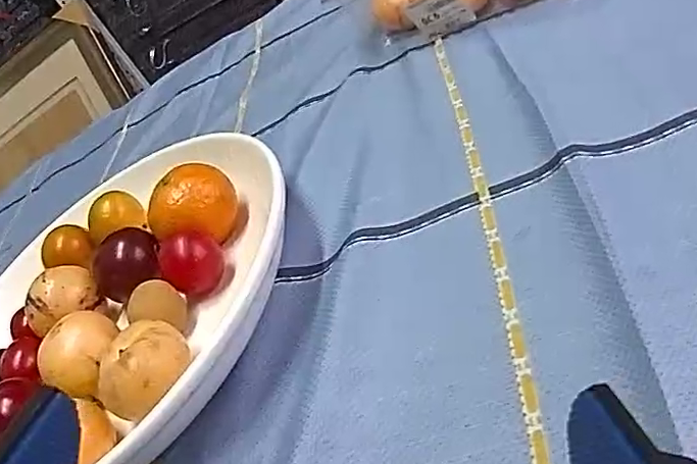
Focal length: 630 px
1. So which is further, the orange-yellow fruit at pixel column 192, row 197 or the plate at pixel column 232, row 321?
the orange-yellow fruit
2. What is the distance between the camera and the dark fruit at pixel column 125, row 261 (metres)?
0.310 metres
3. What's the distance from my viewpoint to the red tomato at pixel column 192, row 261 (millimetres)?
287 millimetres
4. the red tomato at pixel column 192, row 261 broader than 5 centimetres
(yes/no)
no
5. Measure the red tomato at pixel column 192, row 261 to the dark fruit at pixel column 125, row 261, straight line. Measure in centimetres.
4.6 centimetres
